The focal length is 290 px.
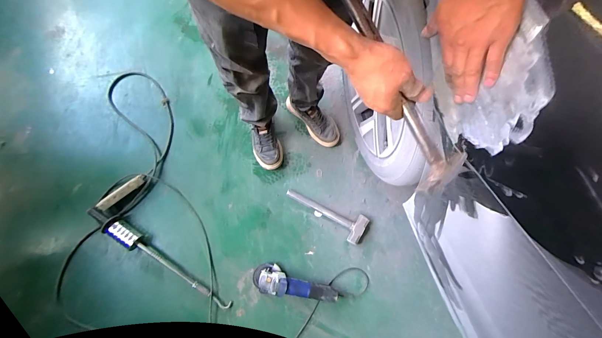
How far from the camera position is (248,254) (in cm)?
104.2

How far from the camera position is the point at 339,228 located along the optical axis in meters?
1.073

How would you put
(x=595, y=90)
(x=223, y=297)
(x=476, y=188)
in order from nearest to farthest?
(x=595, y=90) → (x=476, y=188) → (x=223, y=297)

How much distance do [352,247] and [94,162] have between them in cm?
101.2

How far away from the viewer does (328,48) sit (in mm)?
327

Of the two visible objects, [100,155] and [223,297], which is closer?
[223,297]

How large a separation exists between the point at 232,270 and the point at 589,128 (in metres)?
0.993

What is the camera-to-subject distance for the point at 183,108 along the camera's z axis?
46.16 inches

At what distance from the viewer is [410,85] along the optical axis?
35.9 centimetres

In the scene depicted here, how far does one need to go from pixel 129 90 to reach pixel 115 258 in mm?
662

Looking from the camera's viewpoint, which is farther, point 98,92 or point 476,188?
point 98,92

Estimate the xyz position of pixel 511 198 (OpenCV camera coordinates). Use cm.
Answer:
(29.5, 4.2, 40.2)

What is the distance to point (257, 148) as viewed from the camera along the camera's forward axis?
1.095m

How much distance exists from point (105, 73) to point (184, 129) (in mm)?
416

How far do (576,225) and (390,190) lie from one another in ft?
2.541

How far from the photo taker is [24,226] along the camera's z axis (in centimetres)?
94.8

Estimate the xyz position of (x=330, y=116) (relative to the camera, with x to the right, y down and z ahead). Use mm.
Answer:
(121, -215, 1168)

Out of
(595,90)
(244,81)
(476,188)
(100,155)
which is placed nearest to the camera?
(595,90)

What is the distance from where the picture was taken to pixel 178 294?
963mm

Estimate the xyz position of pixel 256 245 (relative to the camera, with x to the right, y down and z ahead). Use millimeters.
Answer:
(-164, 279, 1052)

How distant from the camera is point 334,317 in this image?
3.285 feet

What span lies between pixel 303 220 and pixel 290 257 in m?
0.140

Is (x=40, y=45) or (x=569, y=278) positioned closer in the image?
(x=569, y=278)
